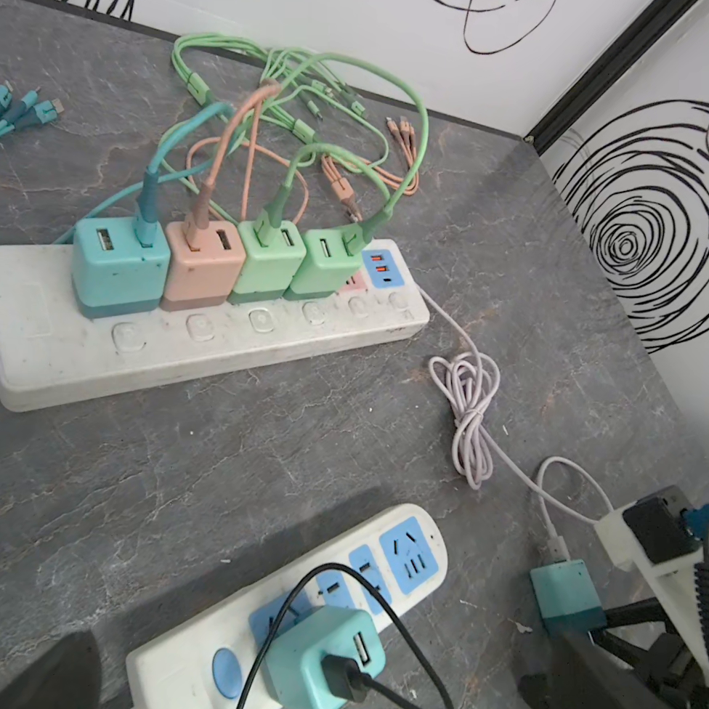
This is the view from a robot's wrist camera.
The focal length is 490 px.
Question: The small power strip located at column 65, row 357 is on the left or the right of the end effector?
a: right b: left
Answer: b

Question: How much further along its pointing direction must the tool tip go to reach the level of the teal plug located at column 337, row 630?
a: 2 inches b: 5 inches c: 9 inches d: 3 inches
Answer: d

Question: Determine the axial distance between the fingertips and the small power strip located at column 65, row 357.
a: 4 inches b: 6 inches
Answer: b

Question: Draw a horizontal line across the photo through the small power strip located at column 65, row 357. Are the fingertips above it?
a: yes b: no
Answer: b

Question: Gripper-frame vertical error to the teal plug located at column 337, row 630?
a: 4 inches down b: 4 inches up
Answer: a

